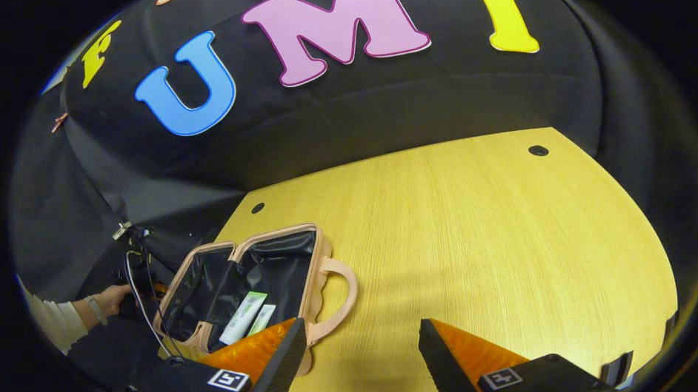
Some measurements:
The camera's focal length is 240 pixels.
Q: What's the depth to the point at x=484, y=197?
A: About 434 millimeters
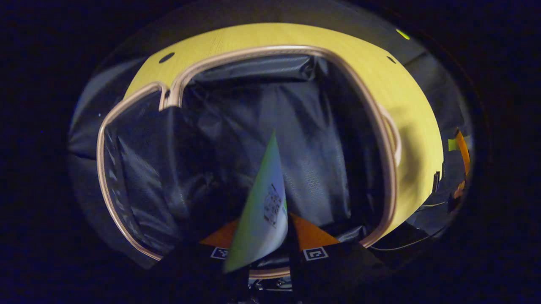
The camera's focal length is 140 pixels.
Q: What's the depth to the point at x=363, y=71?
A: About 171 millimeters
